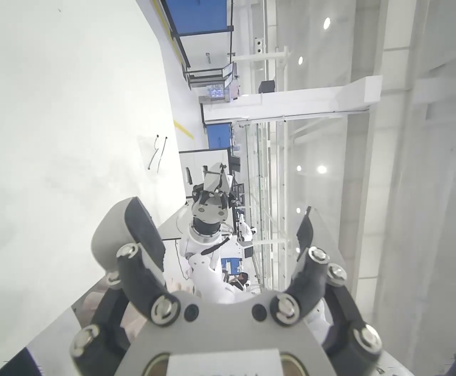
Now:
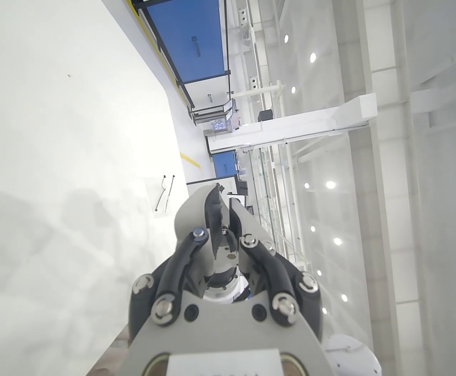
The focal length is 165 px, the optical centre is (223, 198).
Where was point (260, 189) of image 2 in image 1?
[253, 168]
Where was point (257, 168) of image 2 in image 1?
[252, 145]
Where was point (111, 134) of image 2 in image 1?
[105, 84]
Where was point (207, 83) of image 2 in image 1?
[206, 39]
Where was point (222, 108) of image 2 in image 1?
[221, 72]
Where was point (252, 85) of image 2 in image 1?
[256, 49]
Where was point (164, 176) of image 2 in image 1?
[157, 135]
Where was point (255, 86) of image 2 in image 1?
[259, 50]
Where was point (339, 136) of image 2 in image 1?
[338, 120]
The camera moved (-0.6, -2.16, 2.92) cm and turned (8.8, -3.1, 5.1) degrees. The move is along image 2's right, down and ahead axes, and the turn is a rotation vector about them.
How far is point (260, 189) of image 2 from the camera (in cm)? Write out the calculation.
Match in image 1: (253, 168)
Lens distortion: small
Corrected for the turn = (253, 168) rotated by (-8.8, 3.1, -5.1) degrees = (260, 191)
Parallax in y = 191 - 189 = 2 px, too small to triangulate
Depth by eye ~ 500.0 cm
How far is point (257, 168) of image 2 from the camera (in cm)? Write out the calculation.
Match in image 1: (252, 145)
Lens distortion: small
Corrected for the turn = (252, 145) rotated by (-8.8, 3.1, -5.1) degrees = (256, 169)
Parallax in x = 256 - 257 = -1 px, too small to triangulate
Depth by eye ~ 490.4 cm
